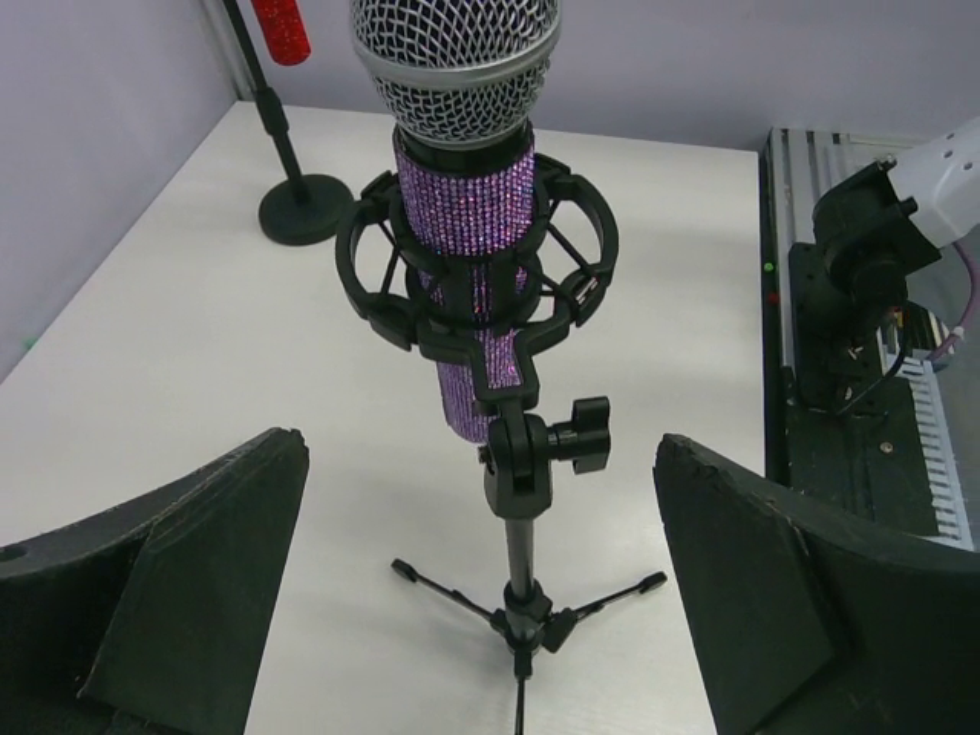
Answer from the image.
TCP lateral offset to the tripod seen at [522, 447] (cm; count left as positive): -1.2
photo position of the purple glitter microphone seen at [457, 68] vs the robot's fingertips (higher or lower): higher
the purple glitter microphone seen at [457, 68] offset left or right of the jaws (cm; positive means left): +0.4
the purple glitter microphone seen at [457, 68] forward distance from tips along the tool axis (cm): 5.5
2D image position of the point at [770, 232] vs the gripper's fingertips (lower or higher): higher
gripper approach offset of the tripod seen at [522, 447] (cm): 0.7
